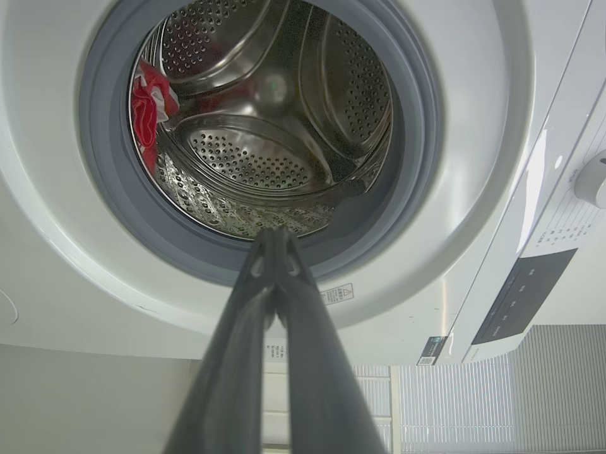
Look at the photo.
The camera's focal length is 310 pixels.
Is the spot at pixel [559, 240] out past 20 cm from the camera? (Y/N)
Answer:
Y
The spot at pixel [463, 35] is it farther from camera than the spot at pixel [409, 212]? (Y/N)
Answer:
N
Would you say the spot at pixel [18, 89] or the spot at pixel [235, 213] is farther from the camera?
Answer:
The spot at pixel [235, 213]
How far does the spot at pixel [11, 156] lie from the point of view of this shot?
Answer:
29 cm
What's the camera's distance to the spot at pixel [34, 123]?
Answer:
28 cm
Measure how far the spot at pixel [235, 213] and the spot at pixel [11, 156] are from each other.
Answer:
45 cm
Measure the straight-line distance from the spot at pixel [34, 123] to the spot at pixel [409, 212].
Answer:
39 cm
